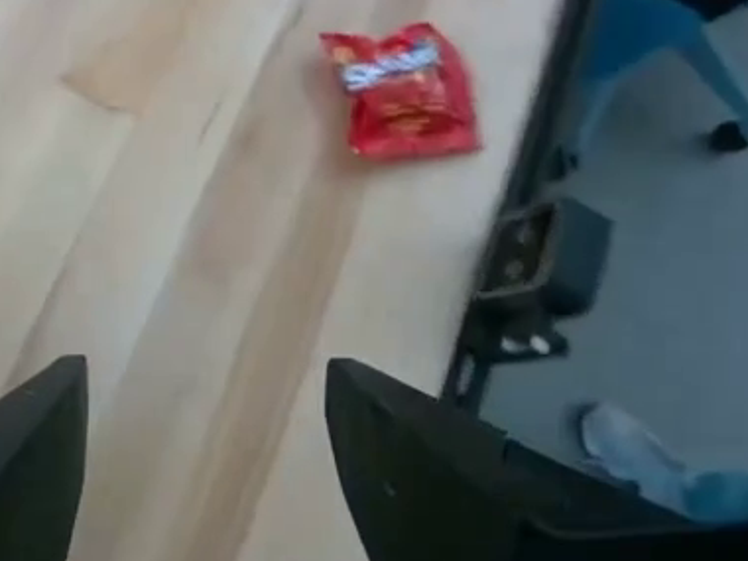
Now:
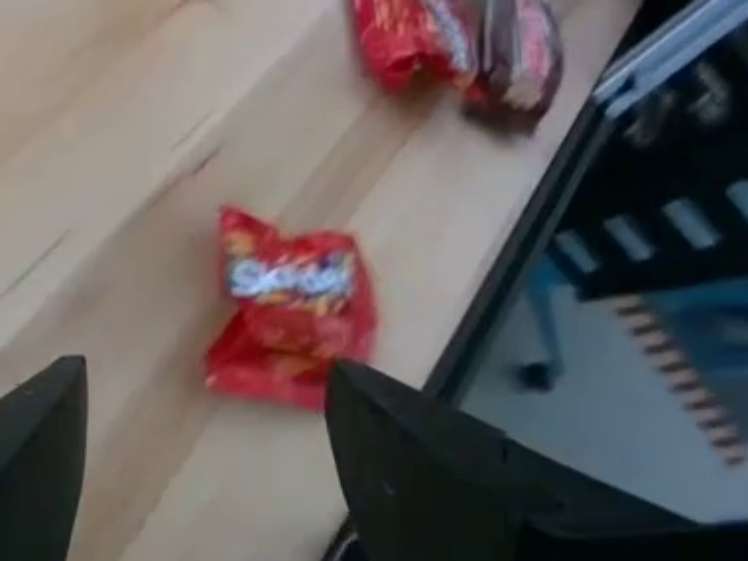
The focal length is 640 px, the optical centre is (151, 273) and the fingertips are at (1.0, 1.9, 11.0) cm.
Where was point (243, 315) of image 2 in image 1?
[363, 102]
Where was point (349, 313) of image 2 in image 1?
[444, 75]
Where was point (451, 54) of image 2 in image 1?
out of view
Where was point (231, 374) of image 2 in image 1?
[369, 144]
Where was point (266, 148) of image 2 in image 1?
out of view
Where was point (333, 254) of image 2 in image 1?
[418, 40]
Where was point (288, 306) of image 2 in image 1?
[393, 83]
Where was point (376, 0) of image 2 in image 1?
out of view
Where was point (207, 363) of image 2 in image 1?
[349, 142]
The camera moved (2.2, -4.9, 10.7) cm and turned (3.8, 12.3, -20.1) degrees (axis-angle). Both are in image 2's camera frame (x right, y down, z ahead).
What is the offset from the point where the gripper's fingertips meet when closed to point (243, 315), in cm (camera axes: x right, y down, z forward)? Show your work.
Same point in image 1: (363, 102)
Lens distortion: small
Corrected for the turn = (363, 102) rotated by (-3.8, -12.3, 20.1) degrees = (255, 208)
Parallax in y = 208 - 315 = -107 px
Pixels from centre = 208 - 273 = -65 px
Depth = (focal length × move down - pixels from centre × move ahead) / parallax = (640 × (-4.9) - (-65) × 10.7) / (-107) = (-3136 - (-695.5)) / (-107) = -2440.5 / (-107) = 22.8 cm
Right of the camera = (x - centre x) × depth / focal length = (243 - 151) × 22.8 / 640 = 3.3 cm
Down from the camera = (y - centre y) × depth / focal length = (315 - 273) × 22.8 / 640 = 1.5 cm
From the fingertips = (right, down, depth) - fingertips = (3.3, 1.5, 22.8) - (1.0, 1.9, 11.0) = (2.3, -0.4, 11.8) cm
Would closing now pinch that exact spot? no
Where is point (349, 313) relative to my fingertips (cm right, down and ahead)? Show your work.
Same point in image 1: (444, 75)
Lens distortion: small
Corrected for the turn = (444, 75) rotated by (-3.8, -12.3, 20.1) degrees = (328, 213)
Parallax in y = 213 - 313 = -100 px
Pixels from centre = 213 - 273 = -60 px
Depth = (focal length × move down - pixels from centre × move ahead) / parallax = (640 × (-4.9) - (-60) × 10.7) / (-100) = (-3136 - (-642)) / (-100) = -2494 / (-100) = 24.9 cm
Right of the camera = (x - centre x) × depth / focal length = (349 - 151) × 24.9 / 640 = 7.7 cm
Down from the camera = (y - centre y) × depth / focal length = (313 - 273) × 24.9 / 640 = 1.6 cm
From the fingertips = (right, down, depth) - fingertips = (7.7, 1.6, 24.9) - (1.0, 1.9, 11.0) = (6.7, -0.3, 13.9) cm
Would closing now pinch that exact spot? no
